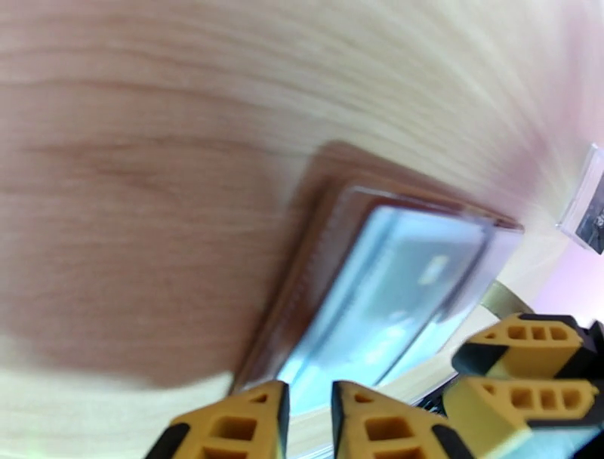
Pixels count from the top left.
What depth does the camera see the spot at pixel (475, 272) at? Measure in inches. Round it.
5in

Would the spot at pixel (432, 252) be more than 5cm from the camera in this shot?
yes

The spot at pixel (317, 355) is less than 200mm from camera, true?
yes

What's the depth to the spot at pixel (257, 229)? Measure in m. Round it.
0.06m

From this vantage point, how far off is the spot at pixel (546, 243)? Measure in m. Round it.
0.27m

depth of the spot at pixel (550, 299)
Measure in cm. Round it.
55cm

